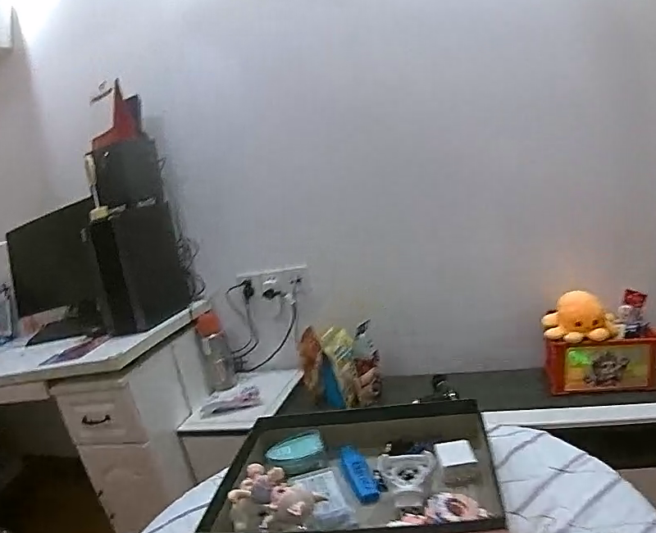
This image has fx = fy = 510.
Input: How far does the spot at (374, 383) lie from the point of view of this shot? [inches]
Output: 56.3 in
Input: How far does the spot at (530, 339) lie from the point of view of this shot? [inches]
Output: 58.1 in
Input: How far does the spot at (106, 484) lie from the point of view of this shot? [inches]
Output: 52.8 in
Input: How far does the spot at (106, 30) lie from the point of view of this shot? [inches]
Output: 65.4 in
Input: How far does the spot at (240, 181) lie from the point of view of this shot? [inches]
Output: 64.2 in
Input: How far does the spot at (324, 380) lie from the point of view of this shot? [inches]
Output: 56.3 in
